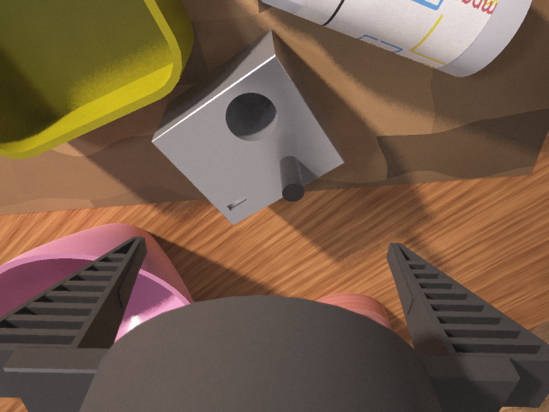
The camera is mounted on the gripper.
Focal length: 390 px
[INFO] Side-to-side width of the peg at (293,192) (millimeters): 11
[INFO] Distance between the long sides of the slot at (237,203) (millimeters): 4
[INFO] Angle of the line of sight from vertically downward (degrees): 37
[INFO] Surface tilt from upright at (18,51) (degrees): 90
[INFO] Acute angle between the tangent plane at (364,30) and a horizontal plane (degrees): 50
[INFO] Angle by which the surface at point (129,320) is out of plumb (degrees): 30
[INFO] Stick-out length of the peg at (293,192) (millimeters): 27
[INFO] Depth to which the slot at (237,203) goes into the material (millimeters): 3
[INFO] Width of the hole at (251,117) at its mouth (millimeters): 26
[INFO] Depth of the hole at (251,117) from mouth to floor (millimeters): 45
